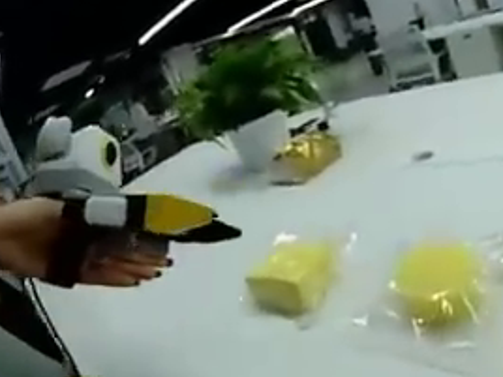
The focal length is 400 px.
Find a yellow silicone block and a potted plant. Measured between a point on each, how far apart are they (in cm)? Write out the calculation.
Yellow silicone block: at (288, 284), depth ≈ 39.7 cm
Potted plant: at (258, 81), depth ≈ 88.6 cm
Difference in the image plane ≈ 38.8 cm
Depth difference = 88.6 - 39.7 = 48.9 cm
Total distance = √(difference in the image plane² + depth difference²) = √(38.8² + 48.9²) = 62.4 cm
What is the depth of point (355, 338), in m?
0.339
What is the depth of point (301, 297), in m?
0.395
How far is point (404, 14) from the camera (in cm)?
501.0
